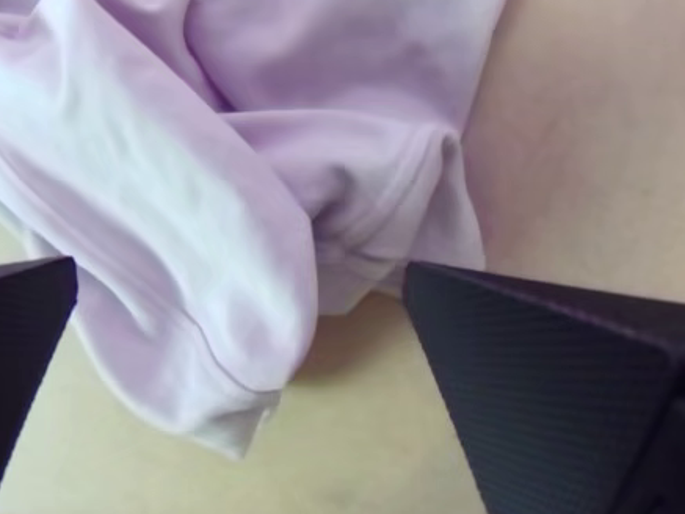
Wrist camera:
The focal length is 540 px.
Input: What's the range from the camera to the surface at (144, 480), in cm?
Output: 28.1
Input: What depth would a depth sensor at the camera report for the surface at (634, 243), in cm?
Output: 20.7
Input: Distance of the surface at (369, 499) relative to the surface at (634, 243), in cm?
Output: 17.0
Input: Tell me how far into the scene the surface at (47, 182) sits, measured from the camera. In cm, please.
Output: 17.6
Input: How far is the surface at (101, 328) from me, looking through this camera, in cm?
Output: 19.7
